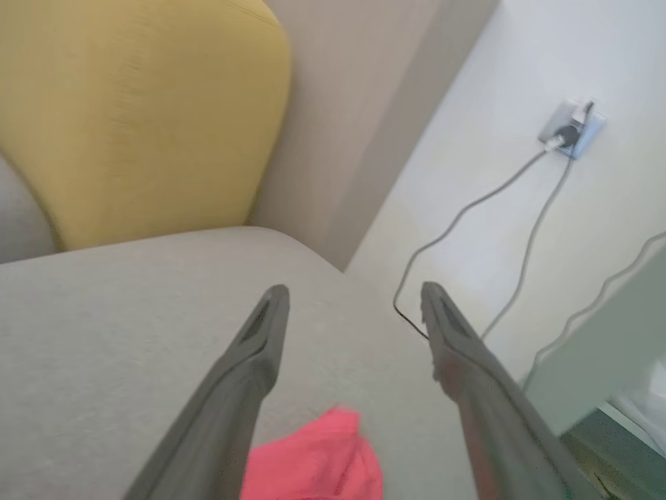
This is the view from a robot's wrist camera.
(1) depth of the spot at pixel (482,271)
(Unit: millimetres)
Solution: 762 millimeters.
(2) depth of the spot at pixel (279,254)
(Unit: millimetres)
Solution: 563 millimeters.
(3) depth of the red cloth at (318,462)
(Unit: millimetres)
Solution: 253 millimeters.
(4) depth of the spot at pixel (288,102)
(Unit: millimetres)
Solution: 641 millimeters.
